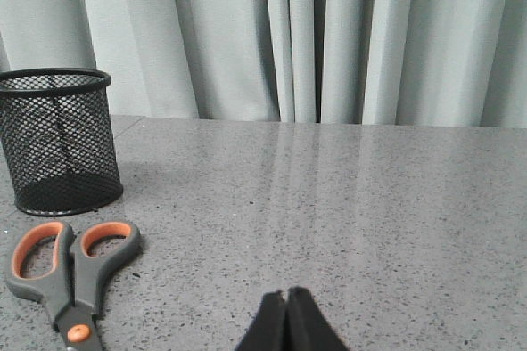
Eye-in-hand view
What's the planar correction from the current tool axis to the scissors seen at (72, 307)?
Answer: 0.114 metres left, 0.063 metres down
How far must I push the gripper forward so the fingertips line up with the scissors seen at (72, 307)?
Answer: 0.103 metres
